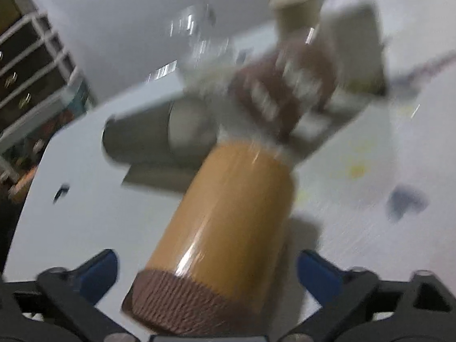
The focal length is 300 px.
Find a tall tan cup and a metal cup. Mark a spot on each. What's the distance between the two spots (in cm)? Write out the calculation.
Tall tan cup: at (205, 281), depth ≈ 13.2 cm
Metal cup: at (176, 133), depth ≈ 25.3 cm
Difference in the image plane ≈ 9.0 cm
Depth difference = 25.3 - 13.2 = 12.1 cm
Distance = √(difference in the image plane² + depth difference²) = √(9.0² + 12.1²) = 15.1 cm
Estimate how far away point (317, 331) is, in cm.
6.4
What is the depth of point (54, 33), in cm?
90.0
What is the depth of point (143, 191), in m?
0.314
